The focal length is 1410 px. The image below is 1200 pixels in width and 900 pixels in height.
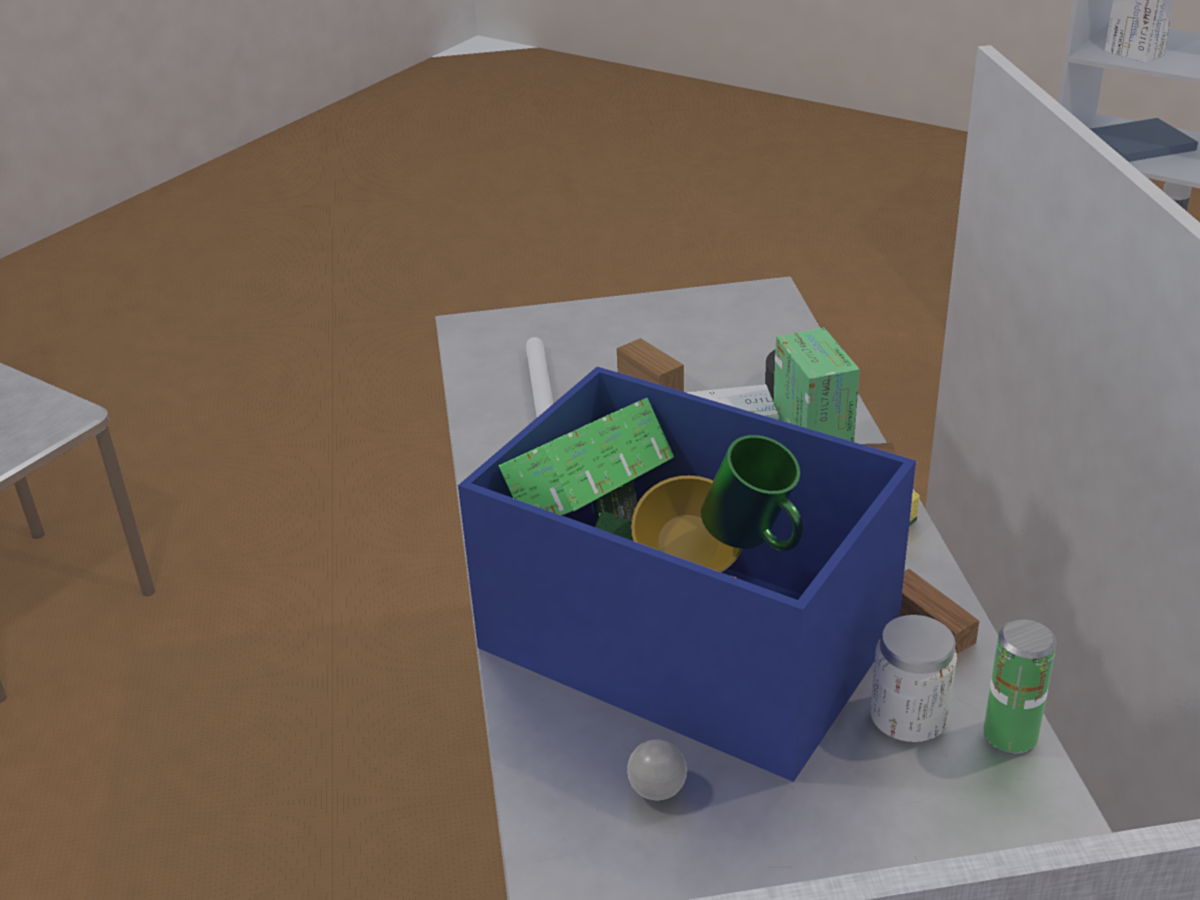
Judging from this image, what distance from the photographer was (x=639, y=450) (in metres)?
1.510

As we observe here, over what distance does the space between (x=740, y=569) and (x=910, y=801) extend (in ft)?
1.202

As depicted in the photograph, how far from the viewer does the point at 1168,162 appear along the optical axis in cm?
306.1

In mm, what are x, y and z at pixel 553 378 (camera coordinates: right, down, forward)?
(-66, -101, 1991)

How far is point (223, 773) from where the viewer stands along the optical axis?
2.613 m

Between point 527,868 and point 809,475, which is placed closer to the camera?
point 527,868

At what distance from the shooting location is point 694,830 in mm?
1320

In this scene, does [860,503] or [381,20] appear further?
[381,20]

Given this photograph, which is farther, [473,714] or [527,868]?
[473,714]

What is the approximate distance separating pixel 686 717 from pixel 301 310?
9.546 ft

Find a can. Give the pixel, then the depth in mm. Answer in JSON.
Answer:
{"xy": [1019, 685], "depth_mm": 1327}

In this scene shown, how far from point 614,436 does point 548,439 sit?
0.264 feet

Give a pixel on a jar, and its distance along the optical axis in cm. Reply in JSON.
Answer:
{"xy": [913, 678], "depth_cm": 134.7}

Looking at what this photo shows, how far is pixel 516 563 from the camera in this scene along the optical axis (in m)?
1.425

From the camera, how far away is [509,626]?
1.486 meters

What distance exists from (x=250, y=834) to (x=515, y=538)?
1.346 metres

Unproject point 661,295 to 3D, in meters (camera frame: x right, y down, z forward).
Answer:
(0.095, -0.238, 2.178)

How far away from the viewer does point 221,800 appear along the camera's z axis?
2559 millimetres

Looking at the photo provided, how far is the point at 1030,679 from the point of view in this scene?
51.97 inches
